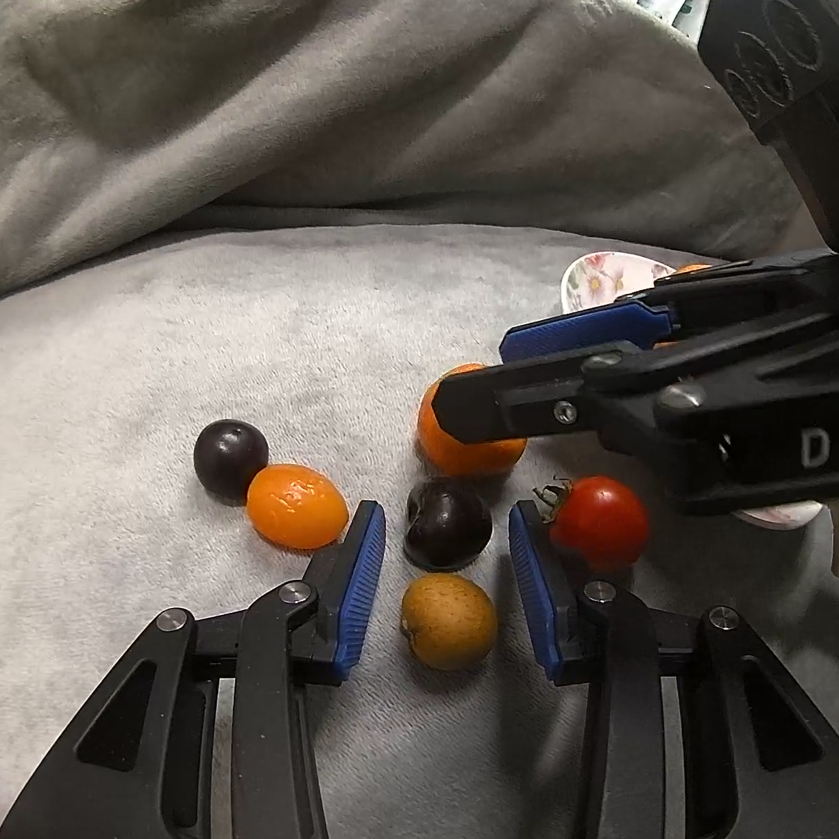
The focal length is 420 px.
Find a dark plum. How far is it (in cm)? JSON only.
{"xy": [447, 522], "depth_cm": 11.3}
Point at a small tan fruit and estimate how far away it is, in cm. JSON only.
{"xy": [449, 619], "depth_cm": 9.4}
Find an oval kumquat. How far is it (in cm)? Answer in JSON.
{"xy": [296, 506], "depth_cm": 10.4}
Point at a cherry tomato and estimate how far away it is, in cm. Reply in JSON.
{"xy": [602, 520], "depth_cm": 11.8}
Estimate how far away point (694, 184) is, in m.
0.290
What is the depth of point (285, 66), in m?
0.147
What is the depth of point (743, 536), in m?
0.150
